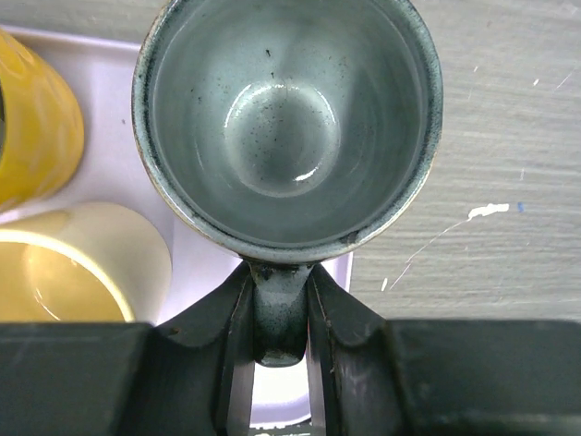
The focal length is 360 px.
Operator: Which is farther from the spot the photo was taken from, the yellow cup at (32,134) or the point at (185,246)?
1: the point at (185,246)
2: the yellow cup at (32,134)
Robot: 1: the point at (185,246)
Operator: Which of the grey-green cup at (286,125) or the point at (108,93) is the shorter distance from the camera?
1: the grey-green cup at (286,125)
2: the point at (108,93)
Robot: 1: the grey-green cup at (286,125)
Operator: Report the depth value at the point at (151,170).
1: 9.6 centimetres
2: 1.5 centimetres
3: 5.2 centimetres
4: 2.8 centimetres
Robot: 1: 9.6 centimetres
Operator: The point at (334,207) is how far from the camera?
1: 12.0 centimetres
2: 23.8 centimetres
3: 47.1 centimetres
Robot: 1: 12.0 centimetres
Operator: What is the direct line distance between the point at (185,246) and the point at (334,207)?
1: 12.4 centimetres
2: 19.5 centimetres
Robot: 1: 12.4 centimetres
